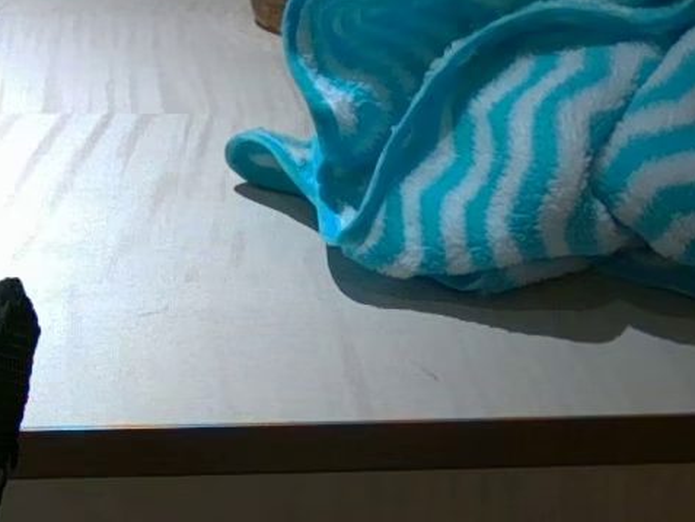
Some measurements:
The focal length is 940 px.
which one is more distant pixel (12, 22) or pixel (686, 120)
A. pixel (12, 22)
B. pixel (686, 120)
A
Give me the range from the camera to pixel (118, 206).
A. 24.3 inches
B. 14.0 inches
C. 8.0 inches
B
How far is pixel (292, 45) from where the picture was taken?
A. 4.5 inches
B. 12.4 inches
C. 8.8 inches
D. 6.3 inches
B
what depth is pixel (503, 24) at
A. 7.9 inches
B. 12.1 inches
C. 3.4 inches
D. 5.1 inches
B
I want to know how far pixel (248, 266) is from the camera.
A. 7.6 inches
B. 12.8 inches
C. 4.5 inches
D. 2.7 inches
B
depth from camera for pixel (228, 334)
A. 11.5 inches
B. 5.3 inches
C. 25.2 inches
A
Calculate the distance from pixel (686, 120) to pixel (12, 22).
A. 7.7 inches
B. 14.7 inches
B
